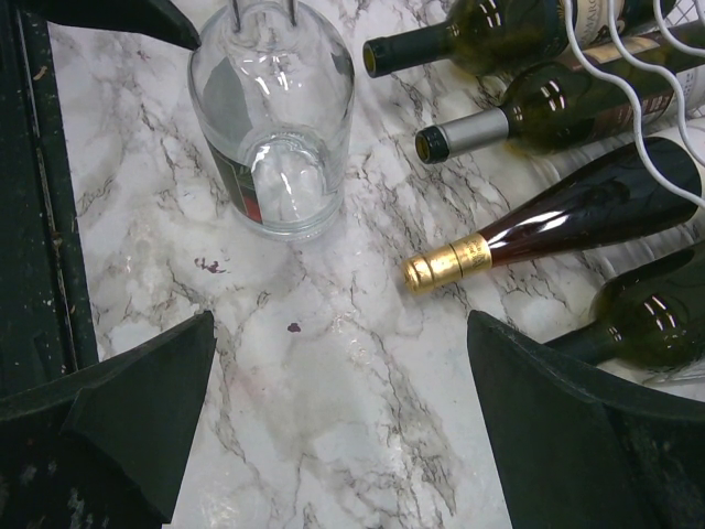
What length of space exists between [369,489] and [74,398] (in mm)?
258

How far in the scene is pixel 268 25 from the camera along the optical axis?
0.648 feet

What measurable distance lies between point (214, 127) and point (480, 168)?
24.8 cm

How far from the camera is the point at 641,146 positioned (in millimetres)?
279

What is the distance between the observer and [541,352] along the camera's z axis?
10.4 cm

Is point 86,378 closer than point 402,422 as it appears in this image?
Yes

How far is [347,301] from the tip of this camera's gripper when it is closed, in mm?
187

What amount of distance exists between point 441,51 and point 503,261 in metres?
0.19

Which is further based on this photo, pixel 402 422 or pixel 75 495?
pixel 402 422

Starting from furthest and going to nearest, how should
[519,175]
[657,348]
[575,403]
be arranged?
[519,175], [657,348], [575,403]

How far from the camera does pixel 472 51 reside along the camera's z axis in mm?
364

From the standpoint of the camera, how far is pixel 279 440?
0.30 metres

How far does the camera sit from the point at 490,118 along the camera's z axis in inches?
13.21

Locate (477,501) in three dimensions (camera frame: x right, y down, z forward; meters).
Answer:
(0.085, 0.163, 0.298)

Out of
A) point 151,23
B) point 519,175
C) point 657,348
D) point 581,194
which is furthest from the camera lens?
point 519,175

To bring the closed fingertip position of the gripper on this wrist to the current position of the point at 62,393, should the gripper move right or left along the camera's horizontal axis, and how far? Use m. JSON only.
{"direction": "left", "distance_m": 0.051}

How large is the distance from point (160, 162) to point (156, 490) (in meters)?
0.32

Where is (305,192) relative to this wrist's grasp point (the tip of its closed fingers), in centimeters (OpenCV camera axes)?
(-2.6, -6.7, 12.5)

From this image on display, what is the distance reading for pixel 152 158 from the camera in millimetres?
362

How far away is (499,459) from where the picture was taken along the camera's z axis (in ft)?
0.39

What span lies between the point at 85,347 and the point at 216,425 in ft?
0.37

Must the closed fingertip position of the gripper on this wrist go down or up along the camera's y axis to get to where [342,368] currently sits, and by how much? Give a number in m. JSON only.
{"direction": "down", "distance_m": 0.055}

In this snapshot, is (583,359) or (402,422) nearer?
(583,359)

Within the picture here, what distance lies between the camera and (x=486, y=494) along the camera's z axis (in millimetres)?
300

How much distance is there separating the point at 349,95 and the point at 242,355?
195mm

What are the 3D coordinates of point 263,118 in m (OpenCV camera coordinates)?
(-0.046, -0.075, 0.217)

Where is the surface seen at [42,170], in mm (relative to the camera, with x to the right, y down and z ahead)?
(-260, -81, 353)
